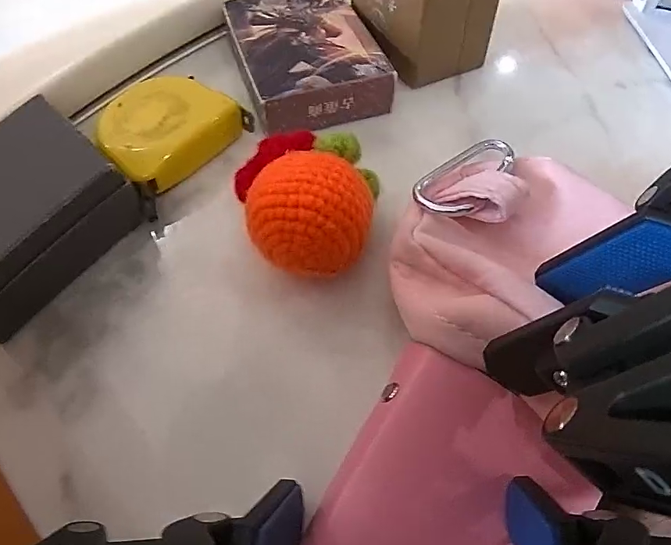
pixel (195, 33) to the flat pink snap-button wallet at (408, 519) depth separation	13.6 cm
pixel (369, 357) range from camera	18.8 cm
estimated 3D distance, pixel (611, 525) to the flat pink snap-button wallet at (408, 519)	6.1 cm
depth to pixel (295, 497)	13.7 cm
closer: pixel (228, 482) or pixel (635, 373)	pixel (635, 373)
measured depth of pixel (24, 429)	17.6 cm
